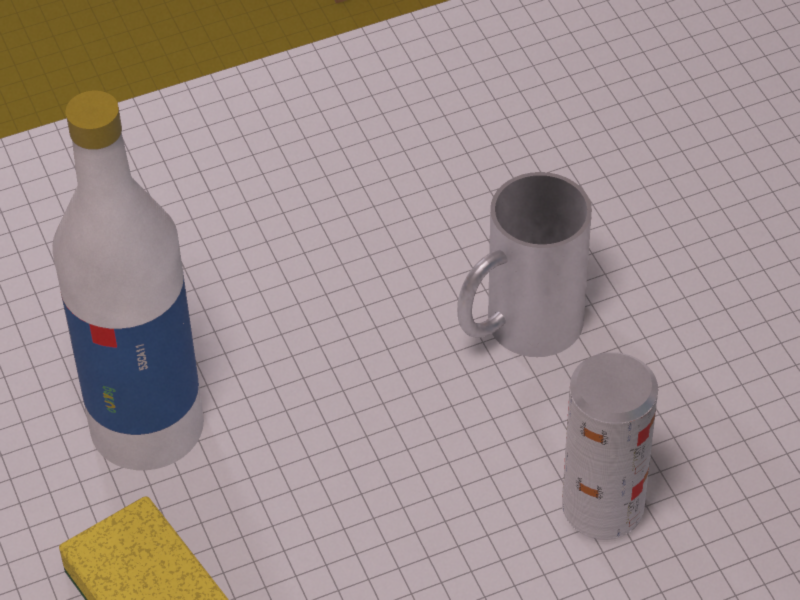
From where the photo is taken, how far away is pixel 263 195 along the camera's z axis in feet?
5.404

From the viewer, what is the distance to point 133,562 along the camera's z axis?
1416 mm

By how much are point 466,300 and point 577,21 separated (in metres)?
0.359

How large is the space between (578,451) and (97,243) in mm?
318

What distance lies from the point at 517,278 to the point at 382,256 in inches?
5.86

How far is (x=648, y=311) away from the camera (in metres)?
1.573

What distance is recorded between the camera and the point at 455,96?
5.600ft

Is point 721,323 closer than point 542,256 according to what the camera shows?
No

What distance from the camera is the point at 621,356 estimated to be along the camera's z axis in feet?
4.528

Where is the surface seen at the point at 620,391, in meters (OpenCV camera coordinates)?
(0.132, 0.055, 1.363)

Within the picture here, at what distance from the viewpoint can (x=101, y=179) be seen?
1.310 meters

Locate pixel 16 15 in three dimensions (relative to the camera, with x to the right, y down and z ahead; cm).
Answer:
(-47.4, -35.1, 281.4)

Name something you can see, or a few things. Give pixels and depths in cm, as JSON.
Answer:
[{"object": "mug", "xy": [529, 273], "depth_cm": 148.2}]

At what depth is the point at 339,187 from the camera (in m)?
1.651

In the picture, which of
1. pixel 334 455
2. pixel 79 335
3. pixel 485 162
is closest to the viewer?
pixel 79 335

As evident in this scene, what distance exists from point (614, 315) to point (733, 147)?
18.4 centimetres

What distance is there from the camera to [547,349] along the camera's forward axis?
1.544 metres
